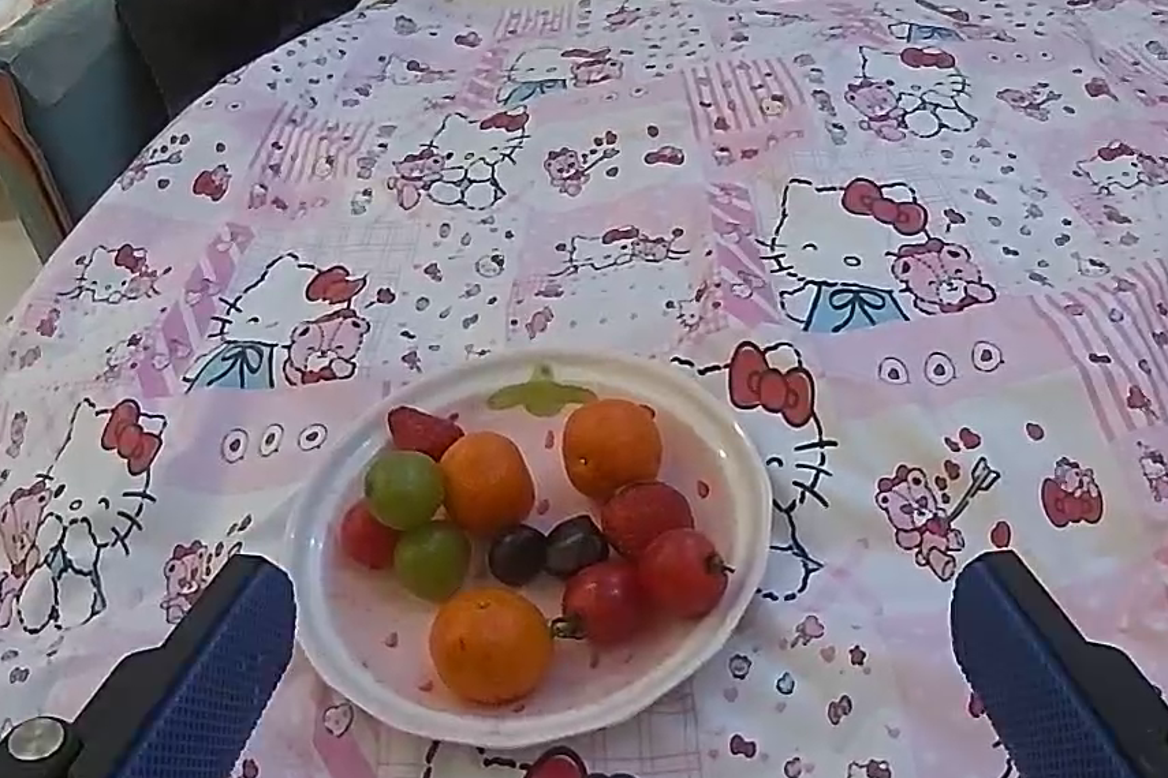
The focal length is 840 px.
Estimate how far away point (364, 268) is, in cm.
51.1
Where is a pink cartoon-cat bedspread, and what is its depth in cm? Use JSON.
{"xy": [1077, 260], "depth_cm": 39.5}
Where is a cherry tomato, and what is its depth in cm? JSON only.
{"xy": [605, 603], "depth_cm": 29.6}
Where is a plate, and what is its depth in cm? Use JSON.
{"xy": [364, 628], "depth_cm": 31.3}
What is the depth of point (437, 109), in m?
0.66
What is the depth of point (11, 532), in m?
0.34
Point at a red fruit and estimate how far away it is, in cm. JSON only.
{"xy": [682, 573], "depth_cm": 28.7}
